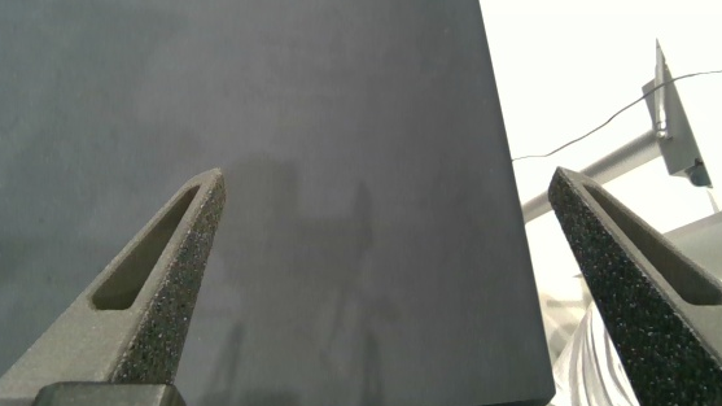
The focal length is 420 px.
In this image, the depth of pixel [508, 247] is roughly 39.6 centimetres.
The 3D distance between pixel [68, 16] and the metal stand at [674, 130] comes to 73.6 centimetres.
In the depth comparison of the metal stand at [674, 130] and pixel [250, 84], the closer one is pixel [250, 84].
The distance of pixel [250, 84] from pixel [652, 46] is about 59.8 centimetres.
The real-world distance between pixel [43, 208] and pixel [293, 86] is approximately 22.7 centimetres.
The depth at pixel [68, 16] is 36.1 centimetres.
Pixel [370, 366] appears at a camera distance of 32.7 centimetres.
